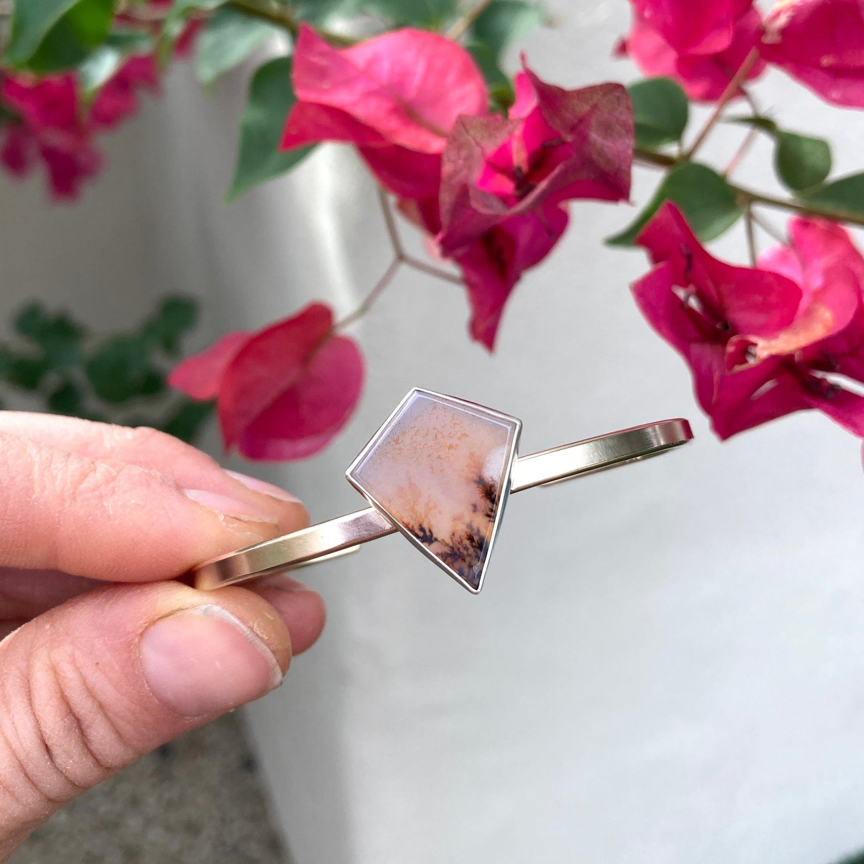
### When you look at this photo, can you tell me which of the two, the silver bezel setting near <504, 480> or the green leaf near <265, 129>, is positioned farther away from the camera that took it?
The green leaf

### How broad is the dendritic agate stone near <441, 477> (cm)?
2.0 centimeters

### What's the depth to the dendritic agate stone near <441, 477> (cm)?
14.5 centimeters

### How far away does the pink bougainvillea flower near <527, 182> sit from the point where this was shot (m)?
0.143 meters

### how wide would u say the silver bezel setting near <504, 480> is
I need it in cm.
2.0 centimeters

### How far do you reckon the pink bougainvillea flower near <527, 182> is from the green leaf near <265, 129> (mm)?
61 millimeters

